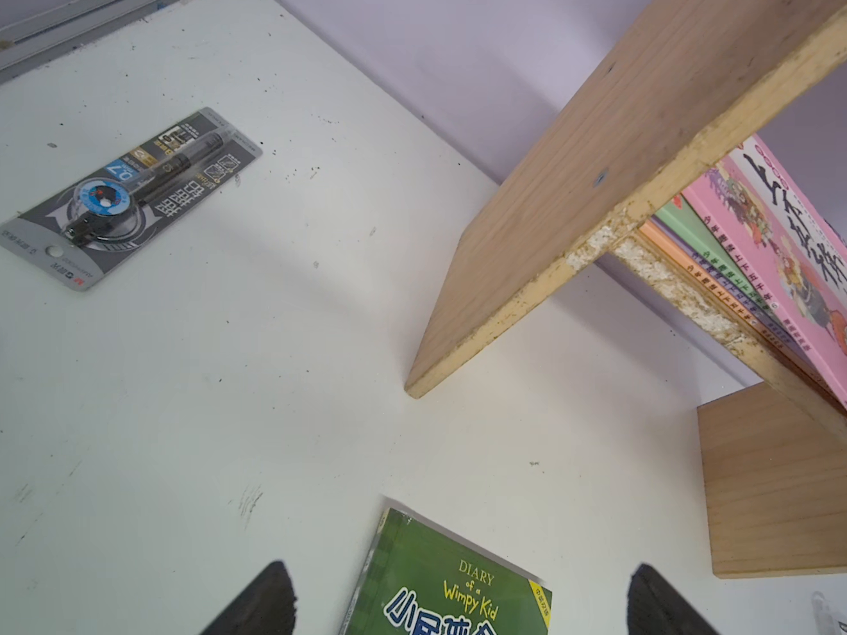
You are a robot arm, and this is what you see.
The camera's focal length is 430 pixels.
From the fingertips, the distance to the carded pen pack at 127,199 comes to 33.4 cm.
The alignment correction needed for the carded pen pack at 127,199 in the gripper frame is 22.9 cm left and 3.3 cm up.
